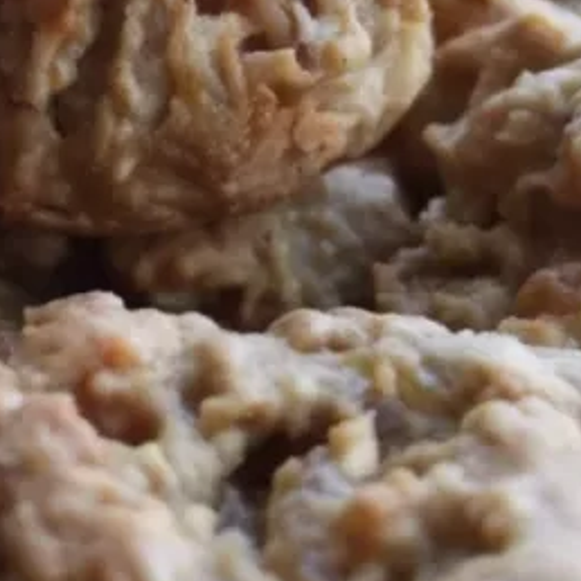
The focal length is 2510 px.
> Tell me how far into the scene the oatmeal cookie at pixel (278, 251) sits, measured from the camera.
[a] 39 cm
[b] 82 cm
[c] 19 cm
[c] 19 cm
